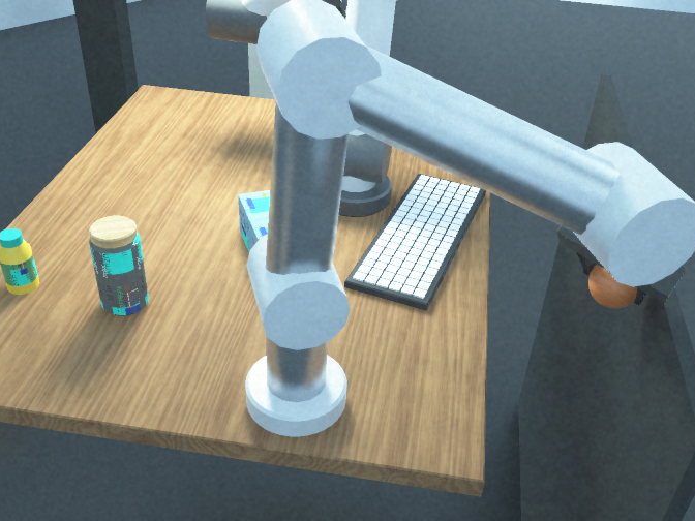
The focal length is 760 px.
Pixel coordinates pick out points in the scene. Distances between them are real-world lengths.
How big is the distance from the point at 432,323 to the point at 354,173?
0.316 m

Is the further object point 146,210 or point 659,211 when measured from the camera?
point 146,210

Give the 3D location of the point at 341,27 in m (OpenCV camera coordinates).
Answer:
(-0.005, -0.203, 0.660)

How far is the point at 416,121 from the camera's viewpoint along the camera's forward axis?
0.666 meters

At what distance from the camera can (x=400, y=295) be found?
110.8 cm

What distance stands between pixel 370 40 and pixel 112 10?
1596 mm

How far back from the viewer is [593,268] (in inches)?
39.22

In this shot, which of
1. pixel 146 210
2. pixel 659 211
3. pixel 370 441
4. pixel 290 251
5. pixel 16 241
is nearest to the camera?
pixel 659 211

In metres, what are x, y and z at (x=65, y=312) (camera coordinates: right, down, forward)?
(-0.394, 0.073, 1.069)

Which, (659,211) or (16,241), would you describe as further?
(16,241)

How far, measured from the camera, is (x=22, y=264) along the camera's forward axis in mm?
1070

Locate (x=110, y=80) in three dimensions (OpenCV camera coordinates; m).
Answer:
(-0.819, -0.623, 2.635)

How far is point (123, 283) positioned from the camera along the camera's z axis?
3.377 feet

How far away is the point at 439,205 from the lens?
1.306 meters

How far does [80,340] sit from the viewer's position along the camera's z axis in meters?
1.025

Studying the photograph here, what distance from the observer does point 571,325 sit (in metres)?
1.489

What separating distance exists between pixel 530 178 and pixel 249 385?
1.443 ft

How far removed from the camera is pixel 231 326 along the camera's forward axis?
1.060 meters

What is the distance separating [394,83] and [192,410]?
19.32 inches

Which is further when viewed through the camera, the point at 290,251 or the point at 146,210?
the point at 146,210

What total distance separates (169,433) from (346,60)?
1.650ft

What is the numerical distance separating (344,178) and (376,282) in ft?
0.773

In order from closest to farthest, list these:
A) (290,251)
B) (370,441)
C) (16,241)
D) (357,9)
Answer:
(290,251) → (370,441) → (16,241) → (357,9)
